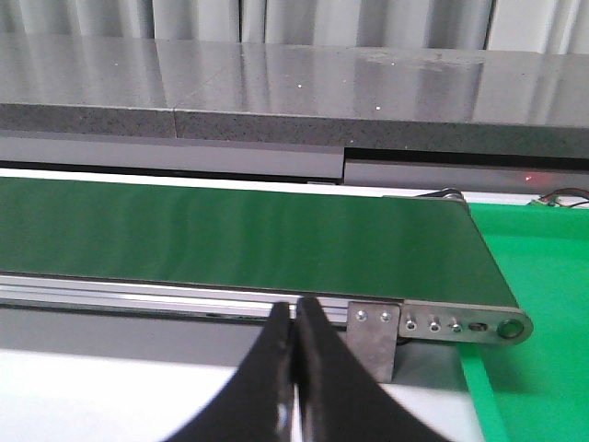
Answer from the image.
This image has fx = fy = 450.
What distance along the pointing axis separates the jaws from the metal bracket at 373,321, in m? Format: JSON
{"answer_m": 0.157}
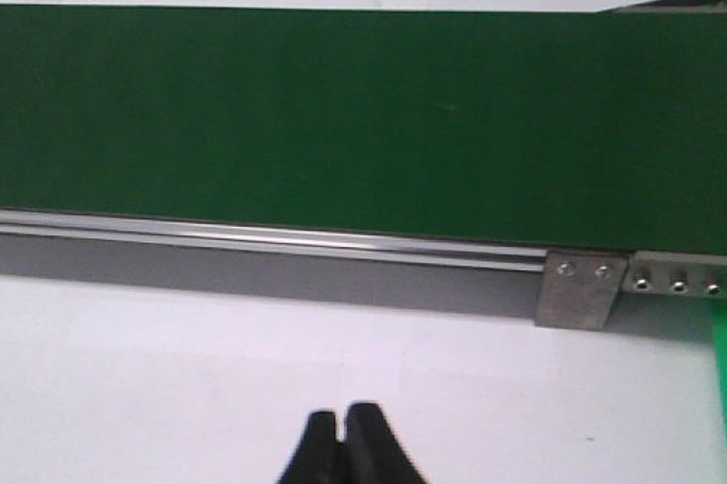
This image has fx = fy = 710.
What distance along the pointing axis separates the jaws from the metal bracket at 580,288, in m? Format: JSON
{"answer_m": 0.207}
